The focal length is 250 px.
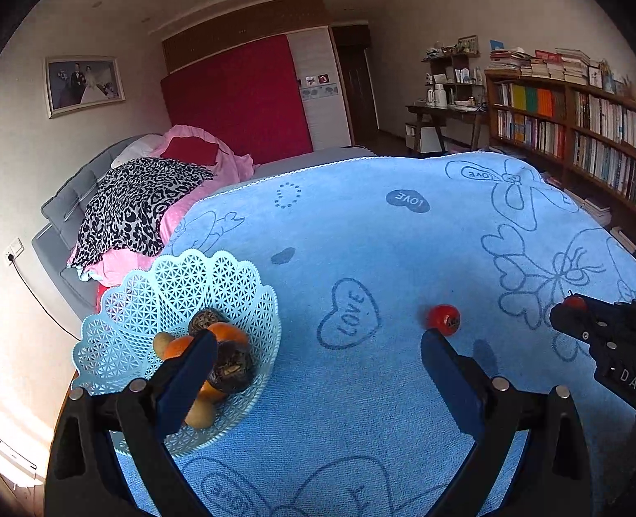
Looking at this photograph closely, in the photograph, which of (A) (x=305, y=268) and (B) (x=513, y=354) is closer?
(B) (x=513, y=354)

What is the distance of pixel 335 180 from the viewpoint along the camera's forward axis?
0.454 metres

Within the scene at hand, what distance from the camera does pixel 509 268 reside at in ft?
0.746

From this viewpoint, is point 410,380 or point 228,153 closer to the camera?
point 410,380

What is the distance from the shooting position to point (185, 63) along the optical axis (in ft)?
8.189

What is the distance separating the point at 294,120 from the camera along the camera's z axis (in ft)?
9.726

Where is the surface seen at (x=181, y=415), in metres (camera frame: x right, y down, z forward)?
(-0.048, 0.055, 0.066)

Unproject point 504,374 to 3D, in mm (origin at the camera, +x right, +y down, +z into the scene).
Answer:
(149, 92, 146)

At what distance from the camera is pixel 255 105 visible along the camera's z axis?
279.3 centimetres

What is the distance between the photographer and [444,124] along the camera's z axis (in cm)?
254.6

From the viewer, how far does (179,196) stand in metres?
1.015

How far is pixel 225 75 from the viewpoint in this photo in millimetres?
2527

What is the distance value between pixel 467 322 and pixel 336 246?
0.180 meters

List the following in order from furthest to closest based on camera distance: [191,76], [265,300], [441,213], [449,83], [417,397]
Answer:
[191,76] → [449,83] → [441,213] → [265,300] → [417,397]

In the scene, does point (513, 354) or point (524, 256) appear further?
point (524, 256)

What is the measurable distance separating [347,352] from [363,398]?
44mm

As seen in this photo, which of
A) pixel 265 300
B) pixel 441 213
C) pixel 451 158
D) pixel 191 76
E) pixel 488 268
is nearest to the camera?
pixel 265 300

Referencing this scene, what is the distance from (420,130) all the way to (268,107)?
193.9 centimetres

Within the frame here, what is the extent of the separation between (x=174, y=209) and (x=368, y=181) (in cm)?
87.0

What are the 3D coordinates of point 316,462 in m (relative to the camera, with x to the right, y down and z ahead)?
(-0.001, 0.137, 0.130)

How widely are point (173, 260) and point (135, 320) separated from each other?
0.281 ft

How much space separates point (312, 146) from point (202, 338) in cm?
354.8

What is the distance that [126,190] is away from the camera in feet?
3.326
